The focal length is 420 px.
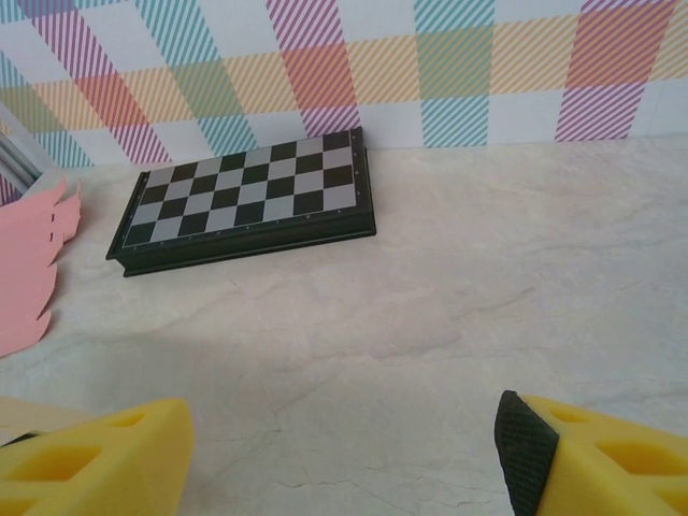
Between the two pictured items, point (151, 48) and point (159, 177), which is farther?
point (159, 177)

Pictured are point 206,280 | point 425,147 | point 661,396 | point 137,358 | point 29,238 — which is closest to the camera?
point 661,396

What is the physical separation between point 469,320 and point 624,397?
5.72 inches

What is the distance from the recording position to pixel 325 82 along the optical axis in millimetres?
572

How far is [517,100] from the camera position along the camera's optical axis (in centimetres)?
54.0

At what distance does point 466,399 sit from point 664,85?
1.444 feet

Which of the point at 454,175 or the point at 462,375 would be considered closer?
the point at 462,375

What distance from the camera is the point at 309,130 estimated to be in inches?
25.15

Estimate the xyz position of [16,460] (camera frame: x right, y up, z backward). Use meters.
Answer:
(-0.050, -0.031, -0.065)

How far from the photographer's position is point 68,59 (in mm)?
620

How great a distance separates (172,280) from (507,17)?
0.517 metres

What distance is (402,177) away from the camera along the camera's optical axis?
23.28 inches

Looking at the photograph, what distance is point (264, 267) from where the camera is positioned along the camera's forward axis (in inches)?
21.32

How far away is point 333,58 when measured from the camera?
1.784 feet

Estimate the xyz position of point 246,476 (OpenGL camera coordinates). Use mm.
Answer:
(-85, -200, -386)

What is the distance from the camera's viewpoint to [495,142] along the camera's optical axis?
23.34 inches

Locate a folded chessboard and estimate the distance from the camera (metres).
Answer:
(247, 199), 0.570 metres

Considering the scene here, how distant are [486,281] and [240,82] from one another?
43.0 centimetres
